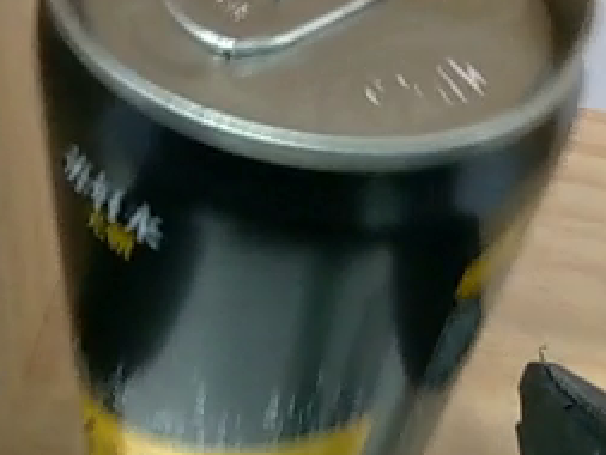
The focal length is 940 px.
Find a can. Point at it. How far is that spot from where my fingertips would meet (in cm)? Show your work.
Where the fingertips would meet: at (248, 379), depth ~ 14.9 cm
Can: at (314, 22), depth ~ 8.5 cm
Ahead = object depth - fingertip depth = 8.5 - 14.9 = -6.4 cm
Right of the fingertips ~ 0.9 cm
Down from the fingertips ~ -4.0 cm
Total distance = sqrt(ahead**2 + right**2 + down**2) = sqrt((-6.4)**2 + 0.9**2 + (-4.0)**2) = 7.6 cm
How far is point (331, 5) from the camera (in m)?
0.087
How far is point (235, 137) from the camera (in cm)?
7.6
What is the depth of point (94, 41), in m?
0.079
